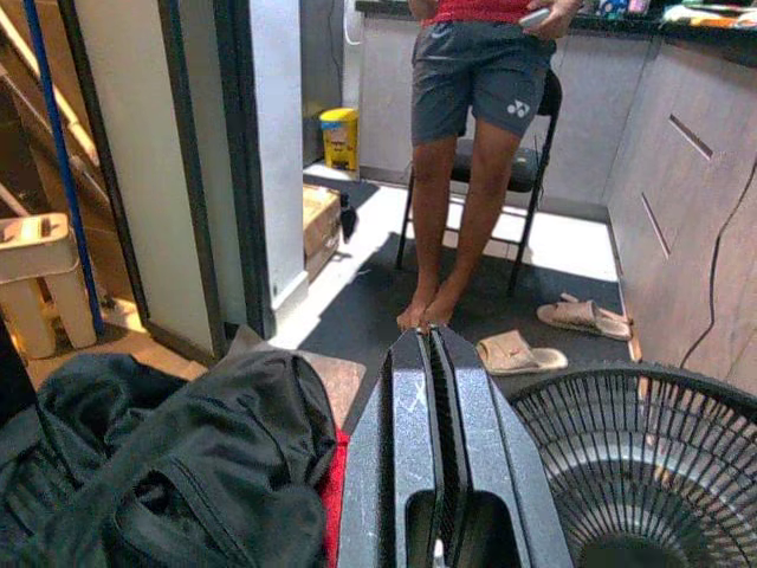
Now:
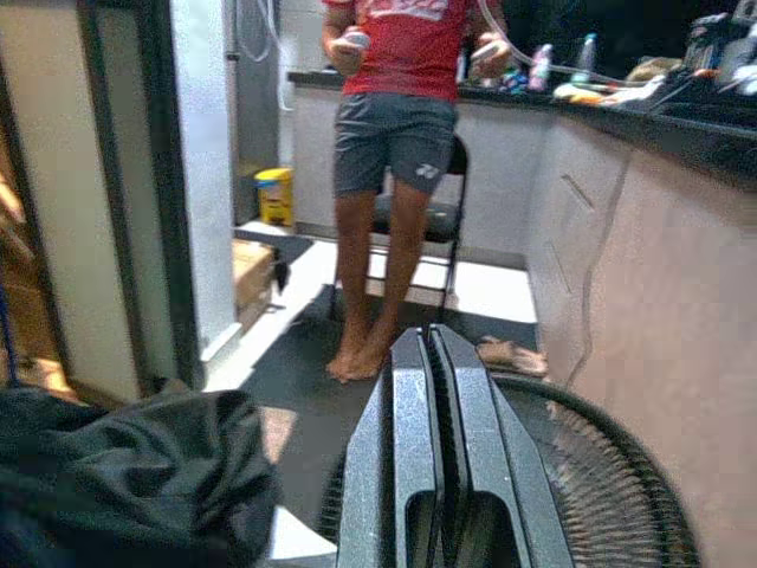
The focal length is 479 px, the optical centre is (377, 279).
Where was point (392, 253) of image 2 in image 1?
[470, 203]
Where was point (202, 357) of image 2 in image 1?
[272, 306]
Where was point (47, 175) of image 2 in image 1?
[120, 115]
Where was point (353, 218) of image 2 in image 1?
[432, 163]
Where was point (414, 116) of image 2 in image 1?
[503, 47]
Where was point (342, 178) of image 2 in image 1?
[424, 119]
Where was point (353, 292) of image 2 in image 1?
[427, 243]
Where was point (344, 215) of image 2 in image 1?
[423, 161]
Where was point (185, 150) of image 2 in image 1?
[256, 87]
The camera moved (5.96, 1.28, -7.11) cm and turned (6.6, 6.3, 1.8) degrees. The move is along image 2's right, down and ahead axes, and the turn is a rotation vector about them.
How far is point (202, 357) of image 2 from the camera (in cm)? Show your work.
Same point in image 1: (272, 306)
Lens distortion: small
With the camera's turn undone = (272, 306) rotated by (-6.6, -6.3, -1.8) degrees = (215, 368)
Parallax in x = 215 − 202 = 13 px
Pixels from centre = 215 − 377 = -162 px
Depth = (focal length × move right − pixels from centre × move ahead) / parallax = (479 × 5.96 − (-162) × (-7.11)) / 13 = (2854.84 − 1151.82) / 13 = 1703.02 / 13 = 131.0 cm
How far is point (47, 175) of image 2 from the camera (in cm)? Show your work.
Same point in image 1: (120, 115)
Lens distortion: small
With the camera's turn undone = (120, 115) rotated by (-6.6, -6.3, -1.8) degrees = (53, 175)
Parallax in x = 53 − 47 = 6 px, too small to triangulate
Depth ≈ 99.7 cm
